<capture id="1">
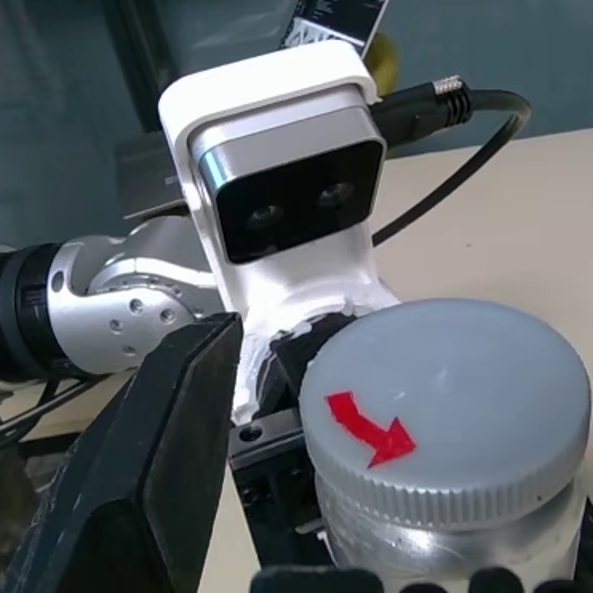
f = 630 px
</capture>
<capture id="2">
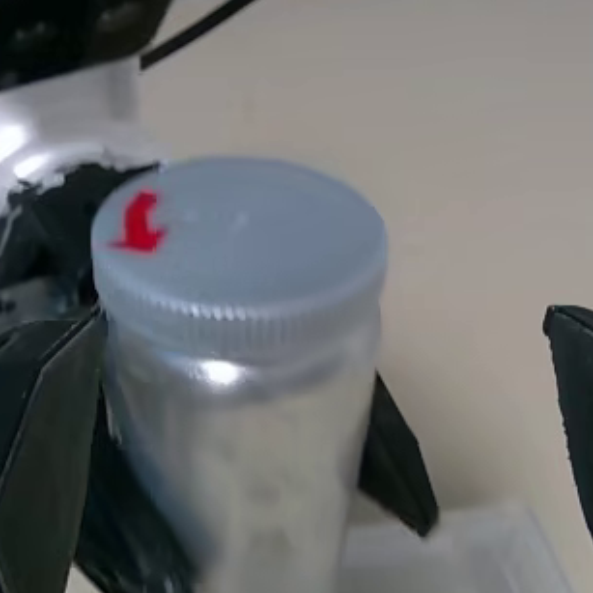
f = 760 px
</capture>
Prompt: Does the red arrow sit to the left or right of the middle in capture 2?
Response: left

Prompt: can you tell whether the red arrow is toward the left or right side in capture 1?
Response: right

